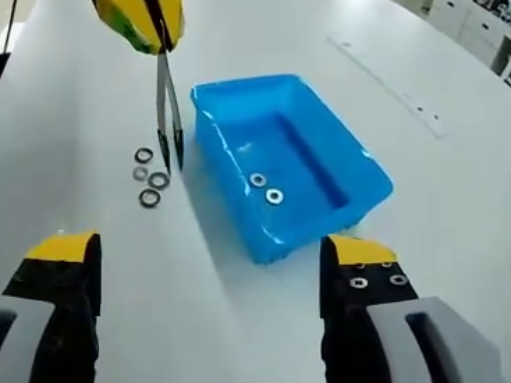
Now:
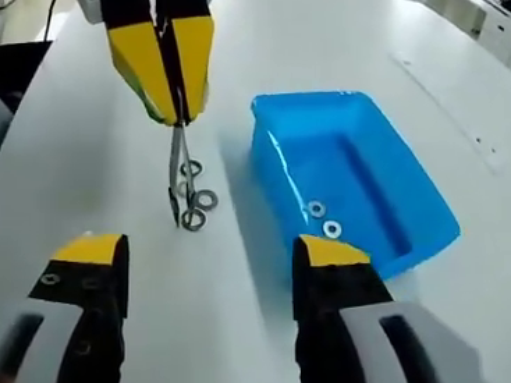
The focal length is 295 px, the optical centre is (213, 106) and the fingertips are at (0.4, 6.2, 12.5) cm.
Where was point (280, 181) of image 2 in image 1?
[222, 159]
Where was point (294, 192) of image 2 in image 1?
[236, 167]
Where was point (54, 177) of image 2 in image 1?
[26, 180]
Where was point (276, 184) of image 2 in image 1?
[219, 162]
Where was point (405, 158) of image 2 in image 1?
[336, 128]
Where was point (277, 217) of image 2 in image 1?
[222, 190]
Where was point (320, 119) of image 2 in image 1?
[257, 101]
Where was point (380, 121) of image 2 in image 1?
[312, 99]
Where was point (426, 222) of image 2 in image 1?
[362, 183]
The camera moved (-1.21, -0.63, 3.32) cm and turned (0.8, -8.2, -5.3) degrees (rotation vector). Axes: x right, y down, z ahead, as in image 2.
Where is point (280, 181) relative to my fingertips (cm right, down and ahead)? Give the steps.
Same point in image 1: (222, 159)
Lens distortion: too large to triangulate
Depth ≈ 19.8 cm
Right of the camera ≈ 4.7 cm
Down from the camera ≈ 5.2 cm
From the fingertips = (right, down, depth) - fingertips = (4.7, 5.2, 19.8) - (0.4, 6.2, 12.5) = (4.3, -1.0, 7.3) cm
If I closed now, would that point be between the fingertips? no
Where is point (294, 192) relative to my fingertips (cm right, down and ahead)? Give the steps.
Same point in image 1: (236, 167)
Lens distortion: too large to triangulate
Depth ≈ 17.6 cm
Right of the camera ≈ 5.1 cm
Down from the camera ≈ 5.4 cm
From the fingertips = (right, down, depth) - fingertips = (5.1, 5.4, 17.6) - (0.4, 6.2, 12.5) = (4.7, -0.8, 5.1) cm
If I closed now, would that point be between the fingertips? no
